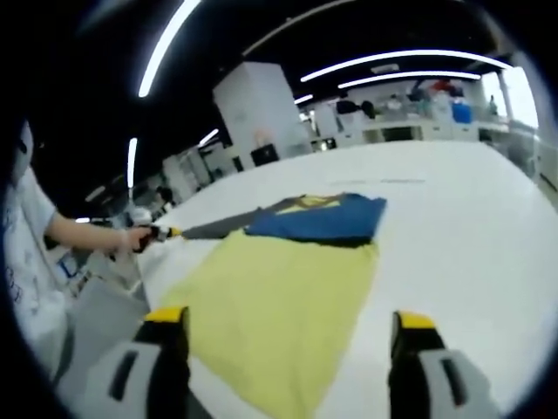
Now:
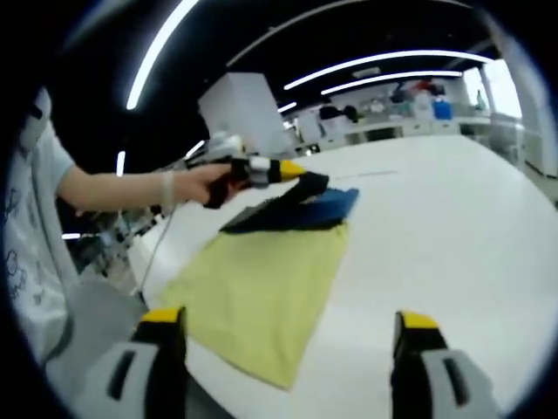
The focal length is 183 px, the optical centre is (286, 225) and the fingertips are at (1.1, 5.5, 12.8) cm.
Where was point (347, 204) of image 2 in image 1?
[375, 215]
